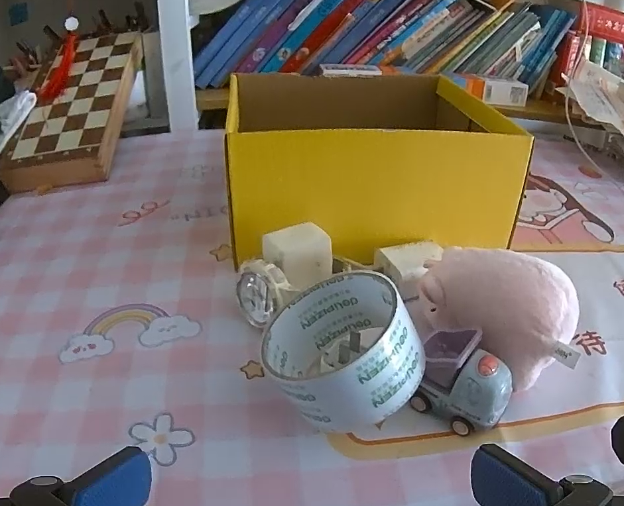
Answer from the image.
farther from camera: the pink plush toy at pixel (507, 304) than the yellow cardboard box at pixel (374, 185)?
No.
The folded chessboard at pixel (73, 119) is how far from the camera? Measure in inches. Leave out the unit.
22.0
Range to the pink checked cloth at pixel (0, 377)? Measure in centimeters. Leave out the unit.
29.4
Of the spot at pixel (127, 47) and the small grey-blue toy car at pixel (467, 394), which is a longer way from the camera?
spot at pixel (127, 47)
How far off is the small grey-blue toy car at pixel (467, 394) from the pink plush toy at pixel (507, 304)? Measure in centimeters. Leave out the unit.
5.9
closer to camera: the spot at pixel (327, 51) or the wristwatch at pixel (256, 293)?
wristwatch at pixel (256, 293)
